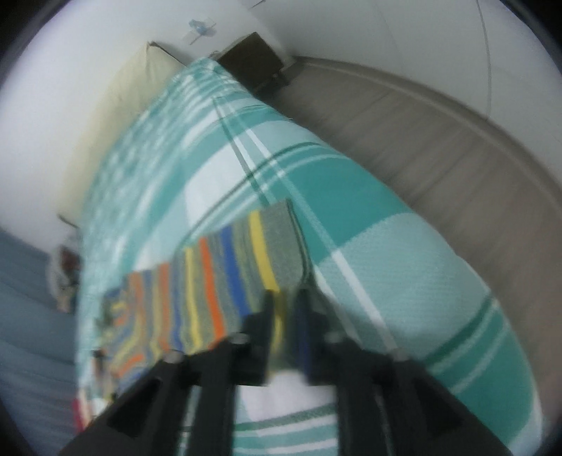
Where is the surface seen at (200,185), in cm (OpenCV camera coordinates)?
(-9.0, -6.1, 21.8)

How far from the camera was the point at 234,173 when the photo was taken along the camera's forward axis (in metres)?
0.190

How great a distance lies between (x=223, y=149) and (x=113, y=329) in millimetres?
378

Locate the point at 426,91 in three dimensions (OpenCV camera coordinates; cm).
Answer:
(55.8, -58.3, 55.0)

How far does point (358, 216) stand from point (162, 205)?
27.8 centimetres

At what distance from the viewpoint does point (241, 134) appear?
218 millimetres

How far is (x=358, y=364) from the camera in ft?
0.202

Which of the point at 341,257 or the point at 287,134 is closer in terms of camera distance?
the point at 341,257

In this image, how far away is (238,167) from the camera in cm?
19.0

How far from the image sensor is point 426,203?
499 mm

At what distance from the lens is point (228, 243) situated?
0.165 meters

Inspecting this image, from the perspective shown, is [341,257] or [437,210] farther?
[437,210]

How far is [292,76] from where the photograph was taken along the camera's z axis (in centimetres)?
117.0

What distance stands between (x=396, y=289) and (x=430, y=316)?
0.023 meters

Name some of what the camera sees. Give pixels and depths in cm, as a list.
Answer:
- dark nightstand [256,66]: 99.0 cm

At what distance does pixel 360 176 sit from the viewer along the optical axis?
0.462 ft

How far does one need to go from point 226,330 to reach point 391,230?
0.128 meters

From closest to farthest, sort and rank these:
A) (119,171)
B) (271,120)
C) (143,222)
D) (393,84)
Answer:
(271,120) → (143,222) → (393,84) → (119,171)
